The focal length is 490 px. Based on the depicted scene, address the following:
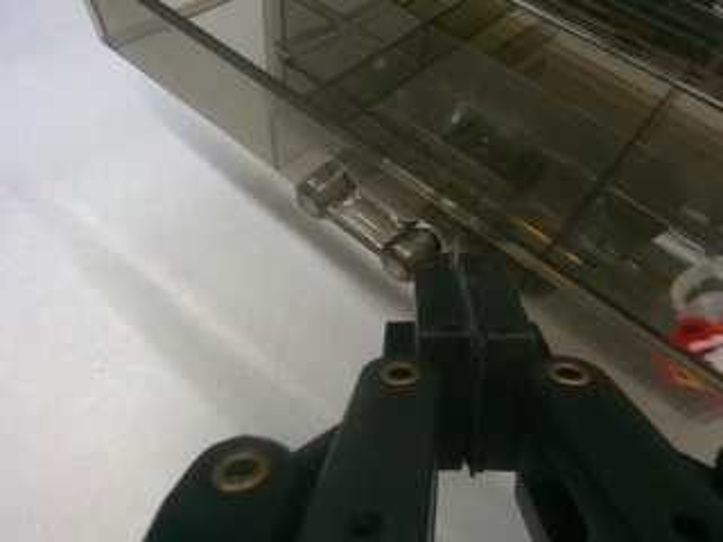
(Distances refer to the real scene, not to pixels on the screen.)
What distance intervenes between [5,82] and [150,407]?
180 mm

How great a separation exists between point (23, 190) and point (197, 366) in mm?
107

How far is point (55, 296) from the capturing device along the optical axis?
182 mm

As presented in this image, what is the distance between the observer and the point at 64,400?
0.162m

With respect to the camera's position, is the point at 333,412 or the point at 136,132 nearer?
the point at 333,412

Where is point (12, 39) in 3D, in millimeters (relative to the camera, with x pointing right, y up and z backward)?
(-172, 115, -258)

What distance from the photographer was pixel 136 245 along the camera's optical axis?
19.7cm

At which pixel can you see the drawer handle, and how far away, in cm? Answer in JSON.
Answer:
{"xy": [367, 220], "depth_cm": 11.8}

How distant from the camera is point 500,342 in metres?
0.074

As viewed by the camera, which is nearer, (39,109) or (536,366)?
(536,366)

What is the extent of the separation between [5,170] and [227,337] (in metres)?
0.121

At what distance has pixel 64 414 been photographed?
0.525 feet

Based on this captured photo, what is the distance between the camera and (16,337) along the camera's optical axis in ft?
0.566

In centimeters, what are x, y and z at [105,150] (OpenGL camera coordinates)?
(-11.1, 5.3, -22.3)

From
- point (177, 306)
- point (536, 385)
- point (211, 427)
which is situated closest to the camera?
point (536, 385)

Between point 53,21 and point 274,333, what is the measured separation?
21.8cm

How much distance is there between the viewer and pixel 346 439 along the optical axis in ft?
0.195

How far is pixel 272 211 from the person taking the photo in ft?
0.697
